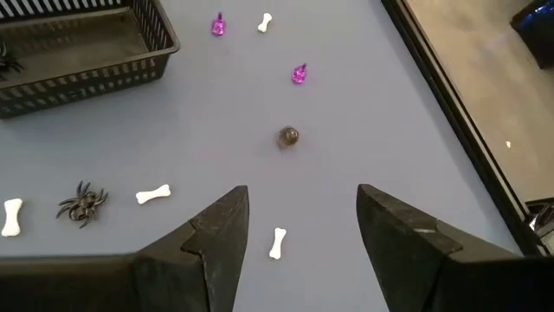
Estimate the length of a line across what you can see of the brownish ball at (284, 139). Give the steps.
Actual size: about 2.3 cm
Edge pixels: (279, 146), (295, 129)
Size in pixels = sqrt((295 - 279)^2 + (146 - 129)^2) = 23 px
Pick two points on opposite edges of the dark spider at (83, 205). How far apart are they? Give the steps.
Actual size: about 2.1 cm
Edge pixels: (71, 198), (95, 213)
Size in pixels = sqrt((95 - 71)^2 + (213 - 198)^2) = 28 px
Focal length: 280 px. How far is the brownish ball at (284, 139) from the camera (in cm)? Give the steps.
Distance = focal length * actual size / size in pixels = 280 * 2.3 / 23 = 28.0 cm
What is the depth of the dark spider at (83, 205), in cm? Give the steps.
Distance = focal length * actual size / size in pixels = 280 * 2.1 / 28 = 21.0 cm
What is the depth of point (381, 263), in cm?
8.7
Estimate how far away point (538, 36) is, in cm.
212.5
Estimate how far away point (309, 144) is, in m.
0.283
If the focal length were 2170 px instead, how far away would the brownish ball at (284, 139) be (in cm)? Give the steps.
Distance = focal length * actual size / size in pixels = 2170 * 2.3 / 23 = 217.0 cm
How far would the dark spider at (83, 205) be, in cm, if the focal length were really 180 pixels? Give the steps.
Distance = focal length * actual size / size in pixels = 180 * 2.1 / 28 = 13.5 cm
